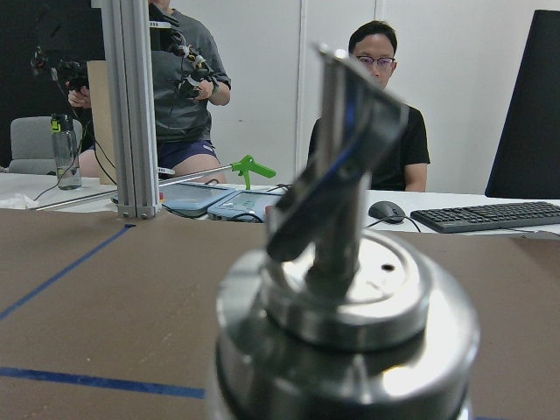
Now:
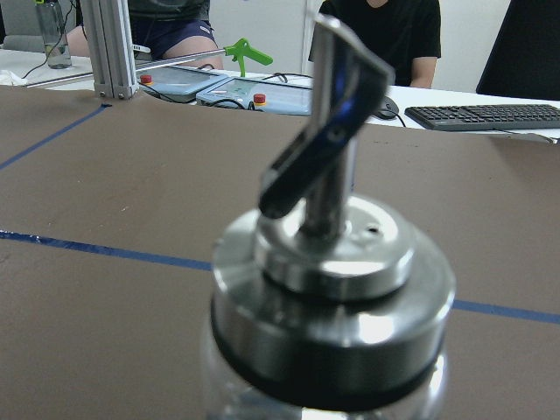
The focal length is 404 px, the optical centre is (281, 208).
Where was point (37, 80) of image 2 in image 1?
[47, 201]
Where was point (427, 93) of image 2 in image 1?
[427, 196]
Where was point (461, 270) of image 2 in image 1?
[542, 387]
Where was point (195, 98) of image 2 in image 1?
[206, 212]
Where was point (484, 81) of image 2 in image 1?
[491, 182]
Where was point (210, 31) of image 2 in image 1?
[212, 149]
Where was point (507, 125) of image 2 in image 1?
[511, 223]
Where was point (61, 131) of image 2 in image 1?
[88, 254]
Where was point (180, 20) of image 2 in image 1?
[185, 141]
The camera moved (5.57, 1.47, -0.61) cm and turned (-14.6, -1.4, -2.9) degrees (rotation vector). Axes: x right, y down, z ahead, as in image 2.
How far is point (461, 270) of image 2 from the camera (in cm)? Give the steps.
Same point in image 1: (542, 387)
Lens distortion: small
With the camera's turn undone = (542, 387) rotated by (14.6, 1.4, 2.9) degrees = (529, 288)
Shift in x = 529 - 461 = 68 px
Pixels from centre = 529 - 281 = 248 px
Depth = (focal length * move right - pixels from centre * move ahead) / shift = (404 * 5.57 - 248 * (-0.61)) / 68 = (2250.28 - (-151.28)) / 68 = 2401.56 / 68 = 35.3 cm
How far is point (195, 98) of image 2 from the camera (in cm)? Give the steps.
Same point in image 1: (206, 212)
Lens distortion: small
With the camera's turn undone = (206, 212) rotated by (14.6, 1.4, 2.9) degrees = (217, 104)
Shift in x = 217 - 195 = 22 px
Pixels from centre = 217 - 281 = -64 px
Depth = (focal length * move right - pixels from centre * move ahead) / shift = (404 * 5.57 - (-64) * (-0.61)) / 22 = (2250.28 - 39.04) / 22 = 2211.24 / 22 = 100.5 cm
